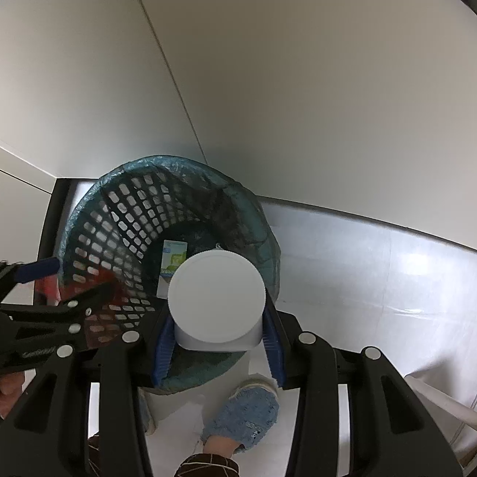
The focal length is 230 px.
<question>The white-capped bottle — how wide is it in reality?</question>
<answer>Approx. 4.0 cm.</answer>
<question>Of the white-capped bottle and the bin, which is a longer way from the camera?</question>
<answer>The bin.</answer>
